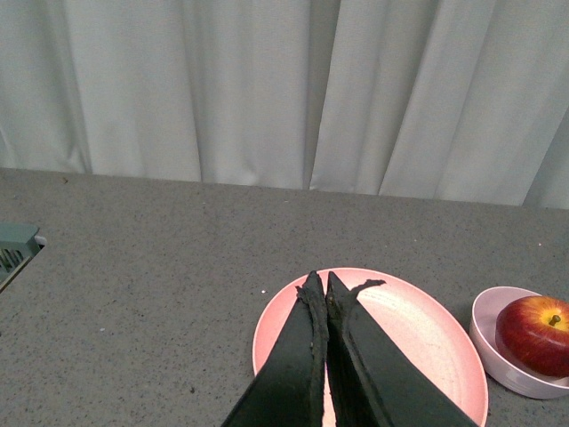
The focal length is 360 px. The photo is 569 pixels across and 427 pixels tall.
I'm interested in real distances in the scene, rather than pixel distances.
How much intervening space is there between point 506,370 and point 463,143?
379 mm

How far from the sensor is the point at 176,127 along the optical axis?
0.595m

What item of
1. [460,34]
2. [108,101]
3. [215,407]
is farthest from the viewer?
[108,101]

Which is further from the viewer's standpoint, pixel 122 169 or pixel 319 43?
pixel 122 169

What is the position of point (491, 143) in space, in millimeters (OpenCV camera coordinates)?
(341, -124, 580)

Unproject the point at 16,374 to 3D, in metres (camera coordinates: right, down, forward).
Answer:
(-0.261, 0.151, 0.343)

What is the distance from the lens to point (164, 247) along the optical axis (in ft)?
1.645

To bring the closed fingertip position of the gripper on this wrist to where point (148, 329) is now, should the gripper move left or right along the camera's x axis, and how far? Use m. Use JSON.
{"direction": "left", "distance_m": 0.160}

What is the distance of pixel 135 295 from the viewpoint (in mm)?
428

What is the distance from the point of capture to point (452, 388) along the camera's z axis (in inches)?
13.52

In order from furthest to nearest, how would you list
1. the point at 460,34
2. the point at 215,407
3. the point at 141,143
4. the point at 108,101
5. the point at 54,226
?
the point at 141,143
the point at 108,101
the point at 54,226
the point at 460,34
the point at 215,407

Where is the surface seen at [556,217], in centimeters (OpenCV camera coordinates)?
(48.7, -0.2, 62.6)

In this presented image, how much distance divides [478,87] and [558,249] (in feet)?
0.927

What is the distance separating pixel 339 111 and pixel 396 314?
31.7cm

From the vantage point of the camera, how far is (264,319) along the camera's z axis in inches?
14.86

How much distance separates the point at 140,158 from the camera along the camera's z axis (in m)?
0.637

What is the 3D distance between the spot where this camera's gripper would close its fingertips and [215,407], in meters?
0.280

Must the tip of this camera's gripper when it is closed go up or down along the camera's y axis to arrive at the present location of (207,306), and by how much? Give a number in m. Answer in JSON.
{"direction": "down", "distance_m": 0.085}

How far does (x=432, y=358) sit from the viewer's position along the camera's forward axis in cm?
37.0

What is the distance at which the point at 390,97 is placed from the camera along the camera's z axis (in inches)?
21.78

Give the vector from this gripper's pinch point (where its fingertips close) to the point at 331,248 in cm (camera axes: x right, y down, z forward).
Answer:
(5.9, 2.5, 41.8)

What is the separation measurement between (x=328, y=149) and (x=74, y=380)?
1.527ft

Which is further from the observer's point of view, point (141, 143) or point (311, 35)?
point (141, 143)

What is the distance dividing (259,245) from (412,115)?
308mm

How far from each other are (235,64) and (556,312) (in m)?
0.506

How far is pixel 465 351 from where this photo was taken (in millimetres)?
361
